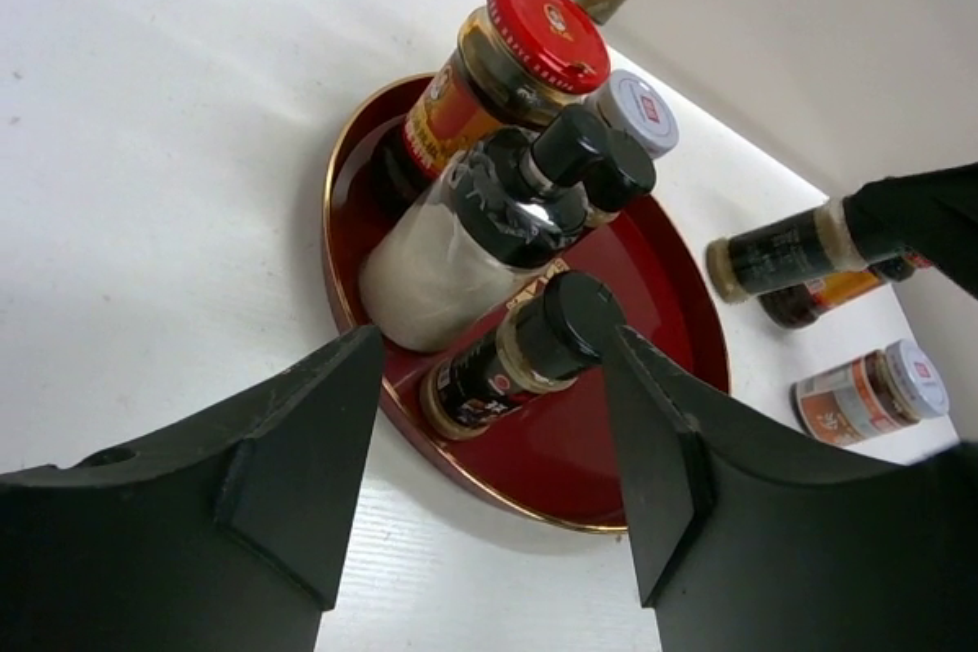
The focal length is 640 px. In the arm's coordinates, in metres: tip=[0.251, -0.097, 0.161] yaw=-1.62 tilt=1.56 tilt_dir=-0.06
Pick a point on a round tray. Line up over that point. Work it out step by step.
Round tray: at (542, 463)
Spot straight below the gripper: (263, 509)
Error right in the picture ~ 0.135 m
Error up in the picture ~ 0.049 m
Picture right, in the arm's axes = (cos(yaw), sin(yaw)) = (cos(-1.62), sin(-1.62)) = (-0.049, -0.999)
Picture up, in the arm's axes = (-sin(yaw), cos(yaw)) = (0.999, -0.049)
Move = error right * picture right + error up * picture up = 0.135 * (-0.049, -0.999) + 0.049 * (0.999, -0.049) = (0.042, -0.137) m
Goal = tip + move = (0.251, -0.097) + (0.042, -0.137) = (0.293, -0.234) m
Distance to move = sqrt(0.042**2 + (-0.137)**2) = 0.143 m
Lined up already (within 0.02 m)? 0.143 >= 0.02, so no
